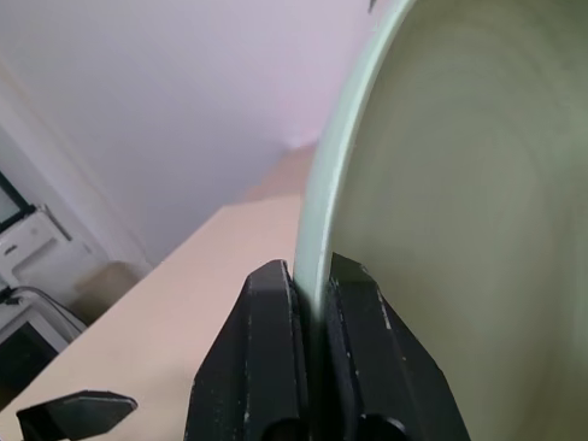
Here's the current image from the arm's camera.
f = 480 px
Query: Can you tell how far the spot at pixel column 542, row 18 is from the camera? (in centimeters) Answer in JSON.
Result: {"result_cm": 15.4}
Query: Is it more than 8.6 centimetres from the camera to the spot at pixel column 498, row 159? Answer in JSON.
Result: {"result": true}
Query: Let me check the distance from the spot at pixel column 334, row 342 to the spot at pixel column 498, row 159. (in centimeters) Answer in JSON.
Result: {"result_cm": 11.1}
